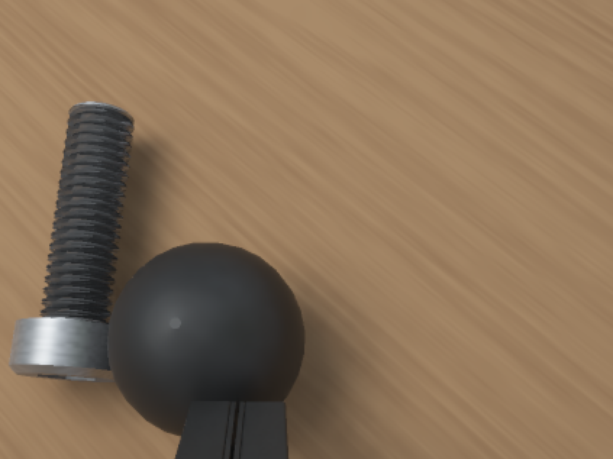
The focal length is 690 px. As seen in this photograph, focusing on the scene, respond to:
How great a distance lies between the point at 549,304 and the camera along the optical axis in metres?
0.151

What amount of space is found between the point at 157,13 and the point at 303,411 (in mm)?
114

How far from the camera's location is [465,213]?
160 millimetres

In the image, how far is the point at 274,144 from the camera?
172mm

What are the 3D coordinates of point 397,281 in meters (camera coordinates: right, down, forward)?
(0.021, 0.012, 0.157)

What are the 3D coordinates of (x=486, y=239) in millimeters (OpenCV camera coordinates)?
(41, 2, 157)

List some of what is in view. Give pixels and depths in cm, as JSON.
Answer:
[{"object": "ball", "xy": [203, 333], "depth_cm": 12.0}, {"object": "bolt", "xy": [80, 252], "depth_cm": 15.0}]

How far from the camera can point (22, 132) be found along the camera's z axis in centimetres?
18.5

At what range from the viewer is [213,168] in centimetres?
17.3

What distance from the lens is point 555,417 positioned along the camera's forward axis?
0.144 meters

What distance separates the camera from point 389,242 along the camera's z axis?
6.31 inches

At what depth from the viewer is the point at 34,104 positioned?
0.187m
